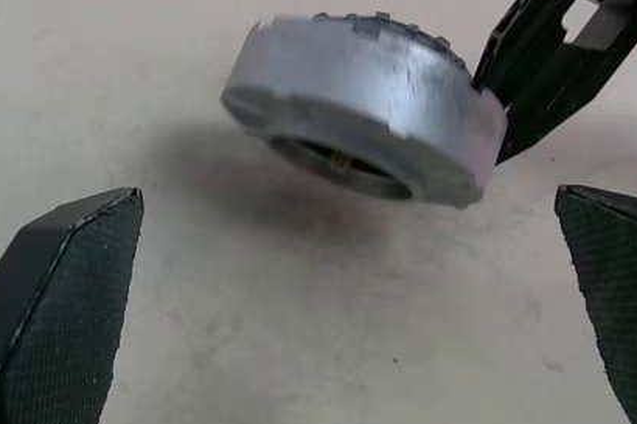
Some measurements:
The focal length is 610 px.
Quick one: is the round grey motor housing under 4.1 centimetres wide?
no
